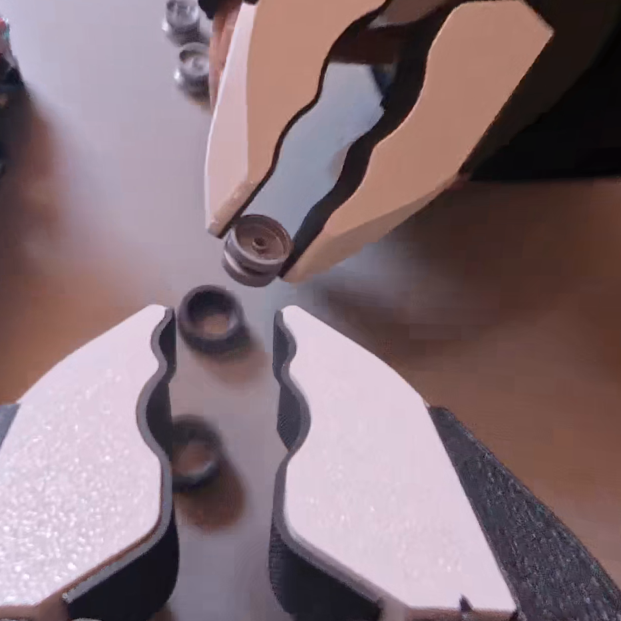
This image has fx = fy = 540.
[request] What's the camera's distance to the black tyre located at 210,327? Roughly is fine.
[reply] 19 centimetres
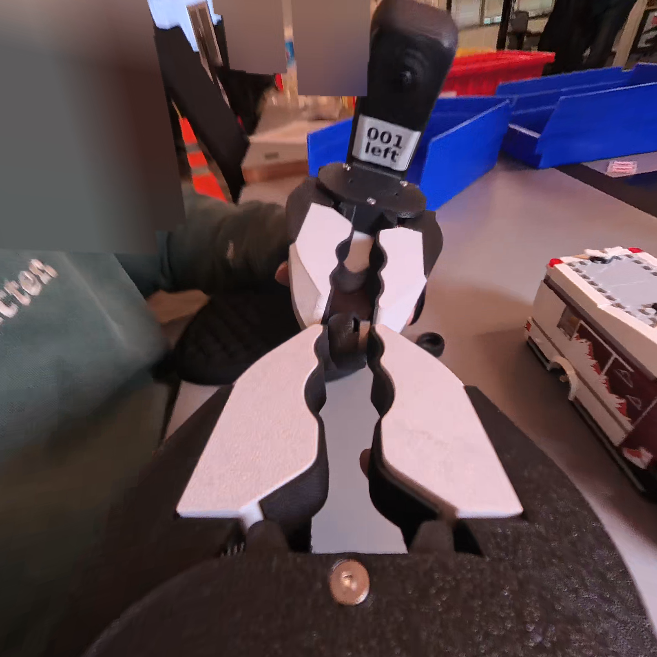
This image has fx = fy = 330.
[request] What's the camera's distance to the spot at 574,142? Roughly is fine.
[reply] 54 centimetres
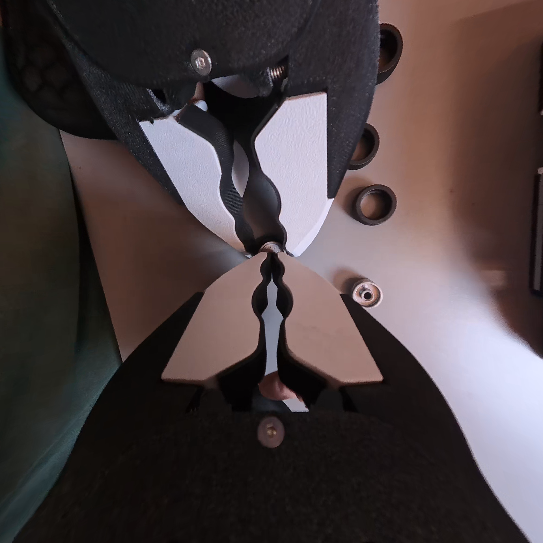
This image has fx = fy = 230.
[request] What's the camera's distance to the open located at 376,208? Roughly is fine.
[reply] 14 centimetres
